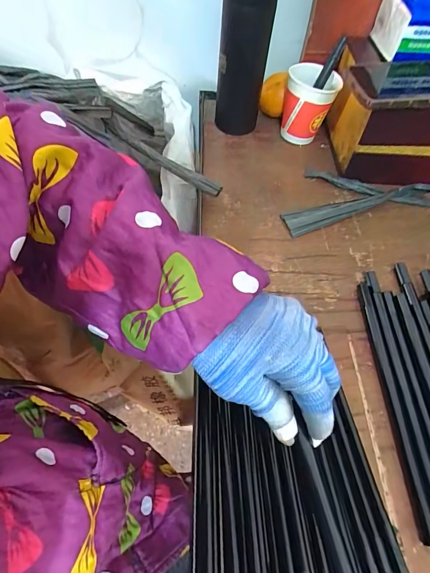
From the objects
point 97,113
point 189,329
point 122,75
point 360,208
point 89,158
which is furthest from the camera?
point 122,75

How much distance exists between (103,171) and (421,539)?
1.166 ft

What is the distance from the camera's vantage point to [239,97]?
1.822 feet

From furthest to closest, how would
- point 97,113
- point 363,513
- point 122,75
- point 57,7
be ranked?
point 57,7
point 122,75
point 97,113
point 363,513

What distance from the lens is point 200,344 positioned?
0.641ft

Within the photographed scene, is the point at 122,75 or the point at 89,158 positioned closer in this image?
the point at 89,158

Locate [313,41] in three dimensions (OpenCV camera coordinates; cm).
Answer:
(14.1, -35.4, 49.9)

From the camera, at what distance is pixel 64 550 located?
0.831 ft

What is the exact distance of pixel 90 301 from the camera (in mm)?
232

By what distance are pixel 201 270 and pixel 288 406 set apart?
10.2 cm

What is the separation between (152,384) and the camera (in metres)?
0.675

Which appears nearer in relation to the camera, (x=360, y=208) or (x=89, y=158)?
(x=89, y=158)

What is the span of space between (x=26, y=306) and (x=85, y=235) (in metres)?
0.316

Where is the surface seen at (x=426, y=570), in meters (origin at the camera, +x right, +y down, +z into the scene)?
(0.155, 0.208, 0.253)

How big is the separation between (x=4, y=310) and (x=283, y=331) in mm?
446

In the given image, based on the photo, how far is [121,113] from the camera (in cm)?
52.4

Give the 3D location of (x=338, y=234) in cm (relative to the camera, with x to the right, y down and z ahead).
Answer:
(15.4, -6.5, 43.2)

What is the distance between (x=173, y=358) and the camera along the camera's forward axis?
0.681 feet

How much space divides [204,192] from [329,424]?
0.313 metres

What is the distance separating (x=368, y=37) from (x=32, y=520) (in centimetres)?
66.3

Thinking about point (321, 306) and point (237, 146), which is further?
point (237, 146)

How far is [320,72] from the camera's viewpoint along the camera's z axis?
49.4 centimetres

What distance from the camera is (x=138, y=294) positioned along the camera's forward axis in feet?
0.693
